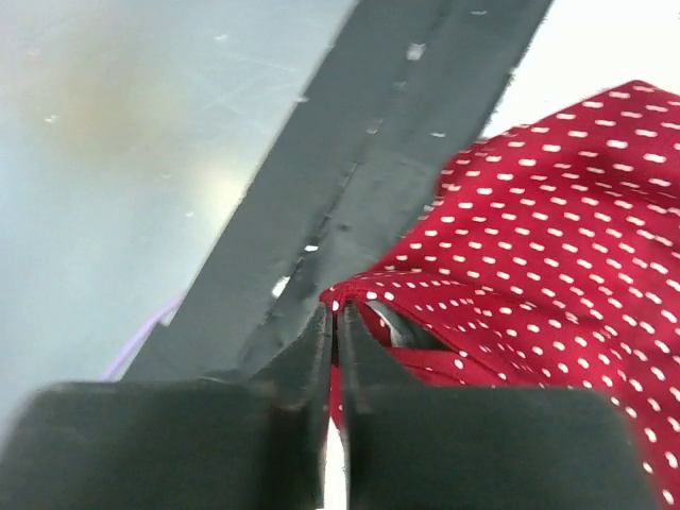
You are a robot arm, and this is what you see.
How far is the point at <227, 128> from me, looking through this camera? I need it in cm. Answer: Around 29.1 cm.
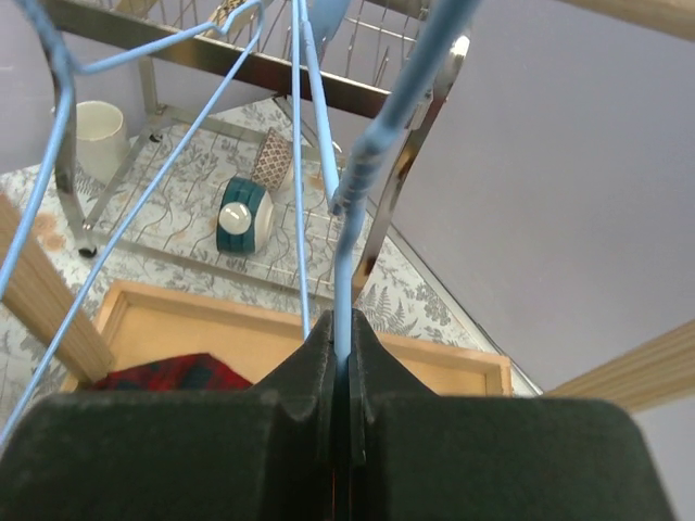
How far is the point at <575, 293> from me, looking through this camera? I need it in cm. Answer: Around 57.0 cm.
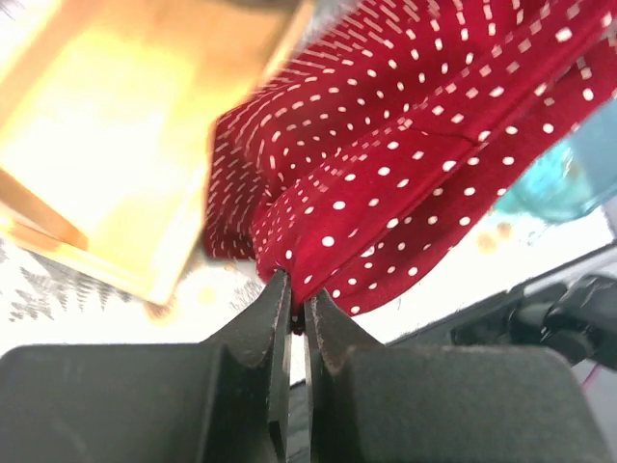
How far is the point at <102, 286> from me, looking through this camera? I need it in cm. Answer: Around 36.8 cm.
